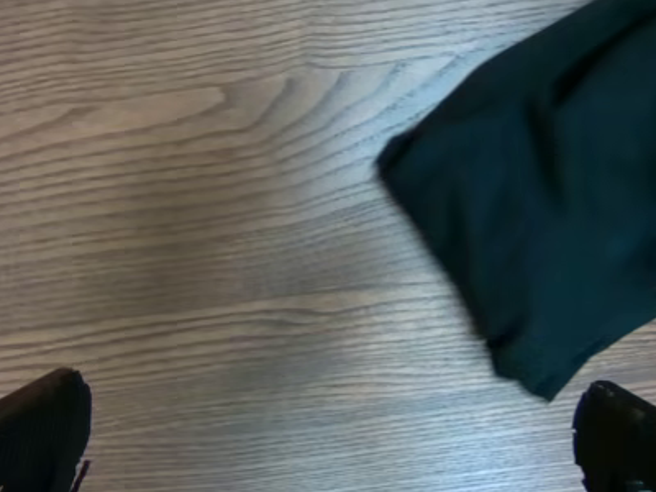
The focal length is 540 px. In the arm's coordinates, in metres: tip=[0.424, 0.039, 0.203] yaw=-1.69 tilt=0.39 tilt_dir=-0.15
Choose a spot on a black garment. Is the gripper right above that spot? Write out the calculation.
Black garment: pixel (627, 171)
Spot straight below the gripper: (331, 248)
Gap right in the picture ≈ 0.168 m
Gap up in the picture ≈ 0.044 m
Picture right, in the arm's axes = (cos(yaw), sin(yaw)) = (cos(-1.69), sin(-1.69)) = (-0.119, -0.993)
Picture up, in the arm's axes = (-sin(yaw), cos(yaw)) = (0.993, -0.119)
Move = gap right × picture right + gap up × picture up = 0.168 × (-0.119, -0.993) + 0.044 × (0.993, -0.119) = (0.024, -0.172) m
Target = tip + move = (0.424, 0.039) + (0.024, -0.172) = (0.448, -0.133) m
Distance to move = √(0.024² + (-0.172)²) = 0.174 m
Lined up (within 0.02 m)? 0.174 ≥ 0.02, so no
